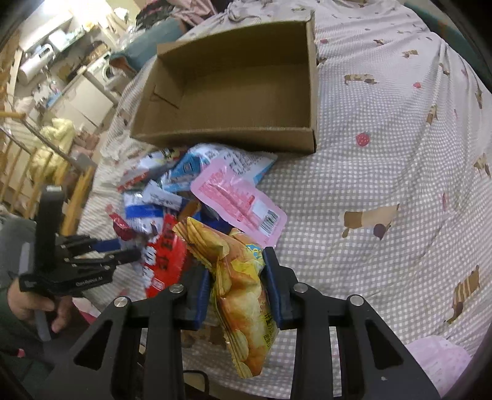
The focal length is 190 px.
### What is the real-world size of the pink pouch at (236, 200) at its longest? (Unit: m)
0.110 m.

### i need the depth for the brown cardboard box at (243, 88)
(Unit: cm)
Close to 29.4 cm.

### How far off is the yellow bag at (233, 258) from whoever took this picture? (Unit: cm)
9.2 cm from the camera.

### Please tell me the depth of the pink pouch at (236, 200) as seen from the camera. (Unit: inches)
It's roughly 7.9 in from the lens.

